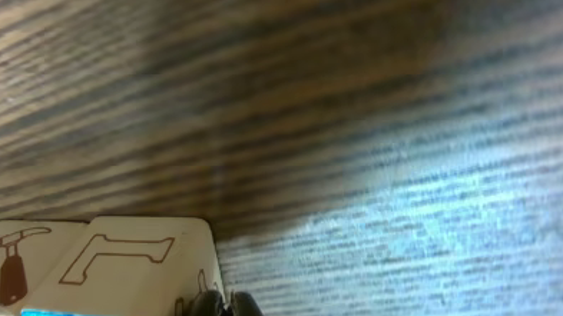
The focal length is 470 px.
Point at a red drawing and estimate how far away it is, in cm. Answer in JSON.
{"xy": [102, 246], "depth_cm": 10.2}
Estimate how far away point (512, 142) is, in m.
0.08
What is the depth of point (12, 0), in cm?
9.1
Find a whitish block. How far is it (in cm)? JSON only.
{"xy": [108, 305], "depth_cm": 8.5}
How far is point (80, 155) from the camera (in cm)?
10.5
